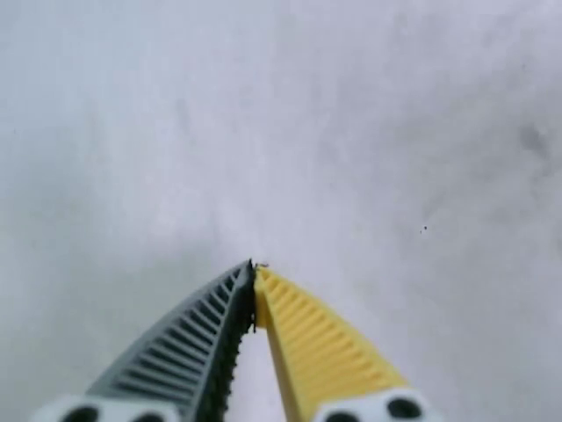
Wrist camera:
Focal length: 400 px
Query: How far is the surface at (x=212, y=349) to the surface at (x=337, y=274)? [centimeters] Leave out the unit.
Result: 8.0
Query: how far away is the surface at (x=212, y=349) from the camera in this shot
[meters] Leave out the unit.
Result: 0.090
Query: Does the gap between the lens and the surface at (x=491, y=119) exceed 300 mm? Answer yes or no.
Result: No
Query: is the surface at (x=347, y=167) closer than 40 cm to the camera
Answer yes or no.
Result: Yes
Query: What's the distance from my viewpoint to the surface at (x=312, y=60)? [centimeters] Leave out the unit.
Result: 18.3
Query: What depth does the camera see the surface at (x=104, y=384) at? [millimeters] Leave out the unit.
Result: 80
